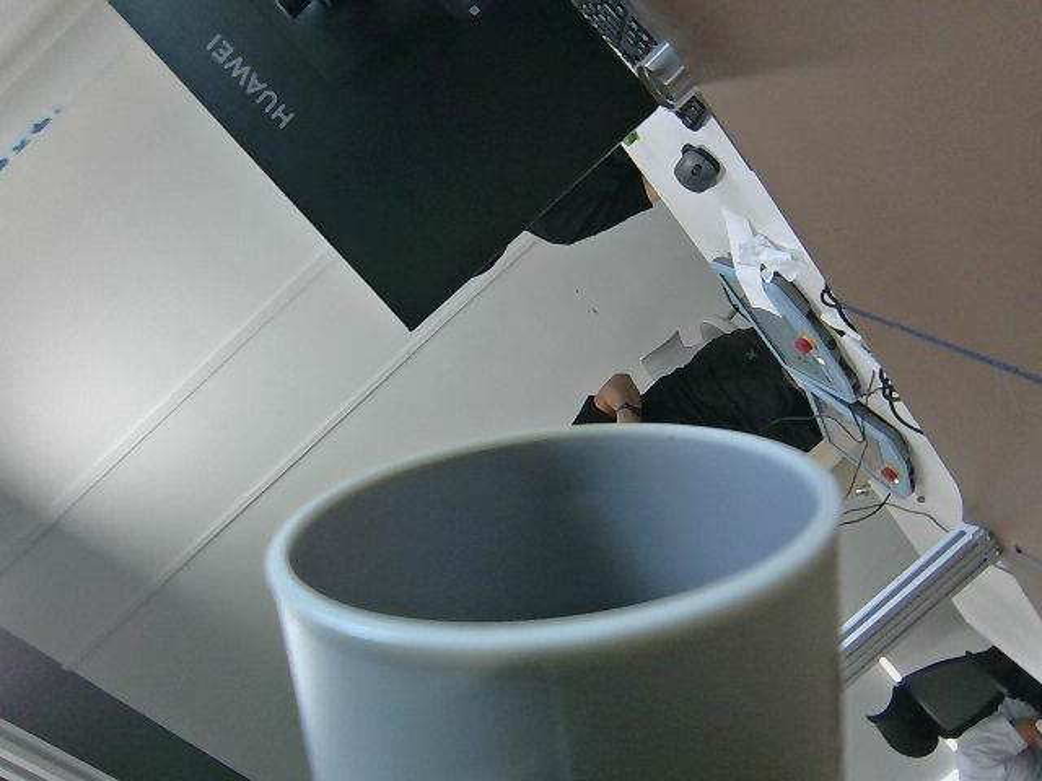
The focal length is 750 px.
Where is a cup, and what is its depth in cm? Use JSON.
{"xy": [583, 557], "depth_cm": 14.7}
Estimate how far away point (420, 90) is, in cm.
69.7
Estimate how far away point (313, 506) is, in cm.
12.2
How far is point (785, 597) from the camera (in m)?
0.09
